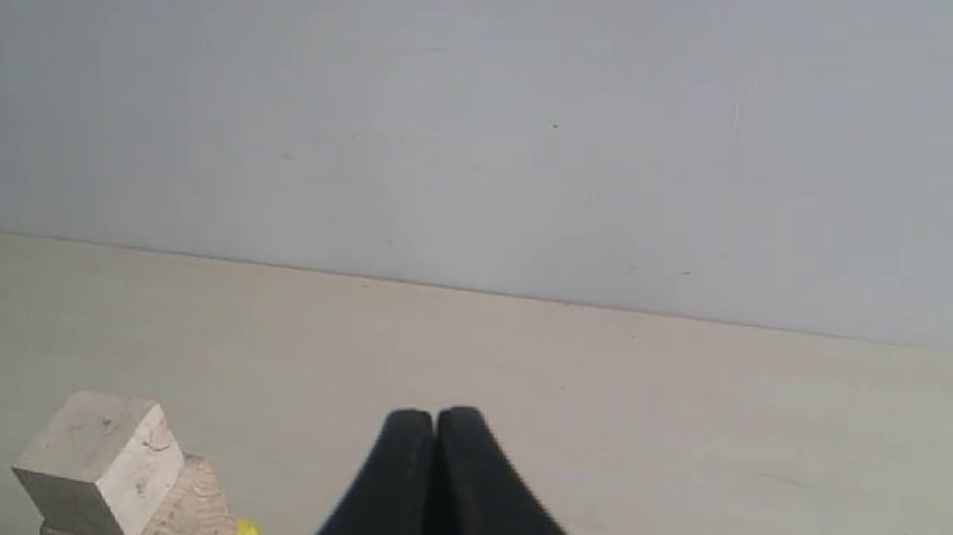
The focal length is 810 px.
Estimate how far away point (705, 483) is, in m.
0.52
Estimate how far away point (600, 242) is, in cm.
64.0
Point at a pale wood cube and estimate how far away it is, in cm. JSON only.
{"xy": [101, 468], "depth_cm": 29.6}
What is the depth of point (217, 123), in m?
0.72
